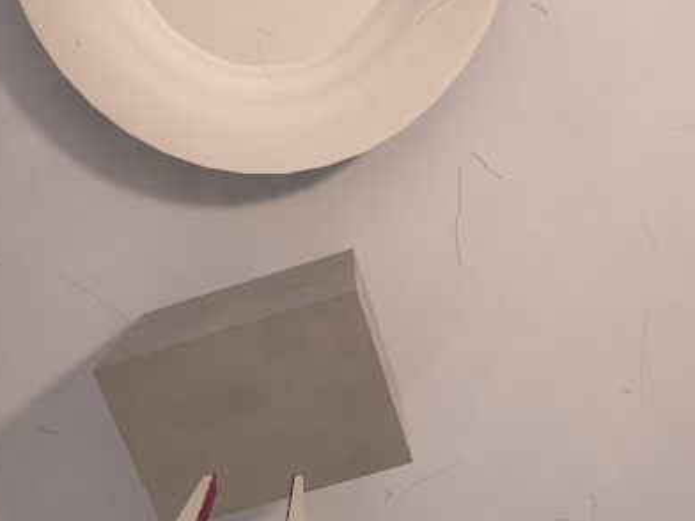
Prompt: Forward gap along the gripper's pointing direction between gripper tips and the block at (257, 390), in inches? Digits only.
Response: 0.9

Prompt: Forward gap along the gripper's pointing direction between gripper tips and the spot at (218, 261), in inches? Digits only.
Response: 3.0

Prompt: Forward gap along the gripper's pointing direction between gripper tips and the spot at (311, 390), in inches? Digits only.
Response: 0.9

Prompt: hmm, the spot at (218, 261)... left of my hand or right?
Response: left

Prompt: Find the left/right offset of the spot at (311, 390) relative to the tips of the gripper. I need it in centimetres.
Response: 1.4 to the right

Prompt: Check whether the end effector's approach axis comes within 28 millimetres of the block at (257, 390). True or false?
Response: True.

